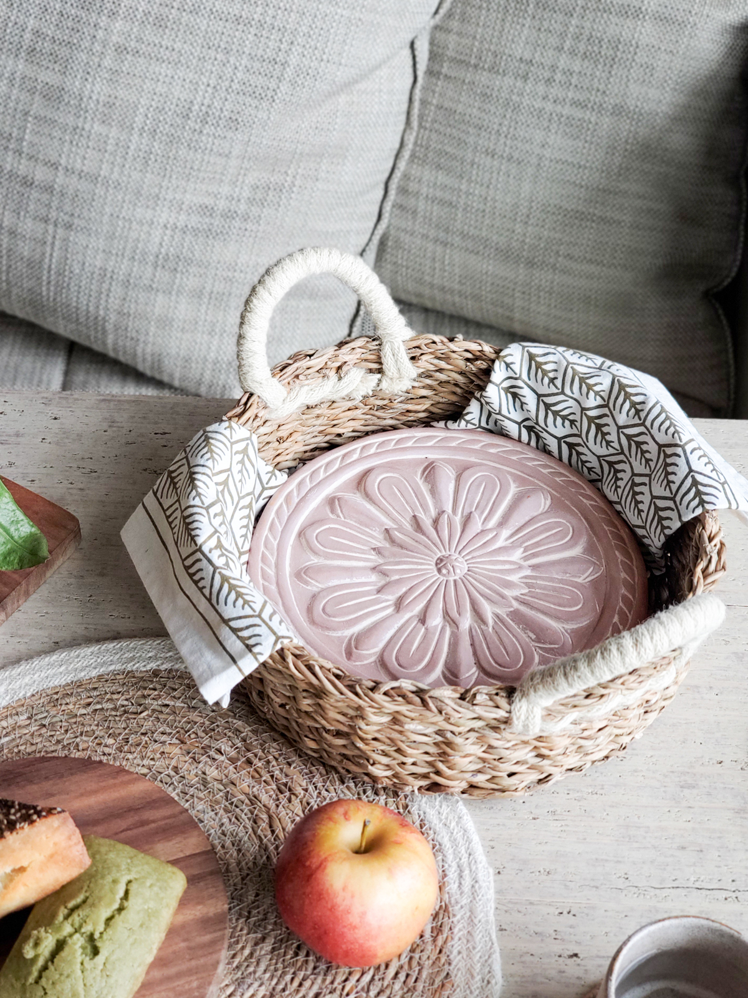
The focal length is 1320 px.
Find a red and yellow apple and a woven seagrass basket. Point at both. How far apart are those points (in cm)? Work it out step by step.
Red and yellow apple: at (355, 882), depth ≈ 60.0 cm
Woven seagrass basket: at (418, 711), depth ≈ 61.9 cm
Gap in the image plane ≈ 8.0 cm
Depth gap = 61.9 − 60.0 = 1.9 cm
Total distance = √(gap in the image plane² + depth gap²) = √(8.0² + 1.9²) = 8.2 cm
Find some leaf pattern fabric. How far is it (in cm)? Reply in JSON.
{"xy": [209, 556], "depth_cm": 66.9}
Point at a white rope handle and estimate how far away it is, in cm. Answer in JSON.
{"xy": [616, 658], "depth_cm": 59.0}
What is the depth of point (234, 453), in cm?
73.7
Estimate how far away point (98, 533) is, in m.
0.83
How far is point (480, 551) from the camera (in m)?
0.76
